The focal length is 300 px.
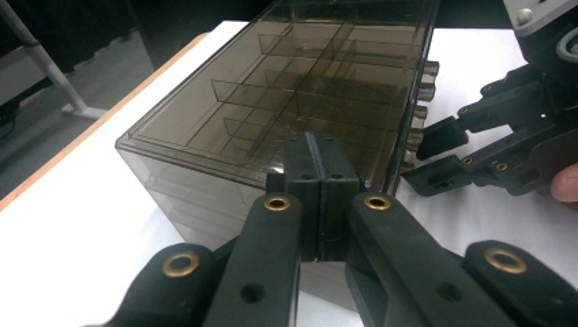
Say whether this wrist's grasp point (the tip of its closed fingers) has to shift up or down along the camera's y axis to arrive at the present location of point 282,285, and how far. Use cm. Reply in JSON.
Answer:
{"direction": "down", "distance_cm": 1.9}

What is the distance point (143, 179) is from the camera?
0.16 meters

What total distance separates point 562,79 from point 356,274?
158 millimetres

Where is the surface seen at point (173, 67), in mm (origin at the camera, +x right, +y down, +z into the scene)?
(-165, -138, 421)

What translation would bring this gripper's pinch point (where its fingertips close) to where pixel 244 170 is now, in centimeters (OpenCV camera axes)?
(-2.8, 0.1, 1.3)

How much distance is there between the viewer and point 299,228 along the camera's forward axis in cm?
6.7

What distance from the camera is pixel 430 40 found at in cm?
18.2

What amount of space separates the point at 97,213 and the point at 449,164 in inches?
10.96

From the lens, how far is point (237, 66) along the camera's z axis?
0.23 meters

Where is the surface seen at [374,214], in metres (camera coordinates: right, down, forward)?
(0.021, 0.012, 0.072)

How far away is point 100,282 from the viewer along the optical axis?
0.21 metres

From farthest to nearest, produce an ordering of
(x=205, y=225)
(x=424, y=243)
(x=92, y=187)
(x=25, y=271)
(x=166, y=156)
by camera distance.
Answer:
(x=92, y=187), (x=25, y=271), (x=205, y=225), (x=166, y=156), (x=424, y=243)

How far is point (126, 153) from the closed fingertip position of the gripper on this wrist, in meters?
0.10

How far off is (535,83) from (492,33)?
0.26m

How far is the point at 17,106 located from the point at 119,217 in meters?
2.18

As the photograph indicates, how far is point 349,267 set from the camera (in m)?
0.08

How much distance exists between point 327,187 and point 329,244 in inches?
0.74

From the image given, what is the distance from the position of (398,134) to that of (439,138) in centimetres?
12.8

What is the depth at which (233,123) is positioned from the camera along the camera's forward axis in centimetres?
22.2

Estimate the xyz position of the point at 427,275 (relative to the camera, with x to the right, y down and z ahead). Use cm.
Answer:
(2.5, 2.0, 5.3)

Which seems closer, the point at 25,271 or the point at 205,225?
the point at 205,225

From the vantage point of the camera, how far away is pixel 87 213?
0.25m

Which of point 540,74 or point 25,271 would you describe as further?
point 25,271

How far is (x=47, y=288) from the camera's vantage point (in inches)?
8.33

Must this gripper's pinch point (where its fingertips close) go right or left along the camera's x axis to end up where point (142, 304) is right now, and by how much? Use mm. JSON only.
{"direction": "left", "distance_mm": 34}

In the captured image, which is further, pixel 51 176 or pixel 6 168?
pixel 6 168

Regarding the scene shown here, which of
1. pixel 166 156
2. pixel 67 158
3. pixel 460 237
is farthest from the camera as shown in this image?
pixel 67 158
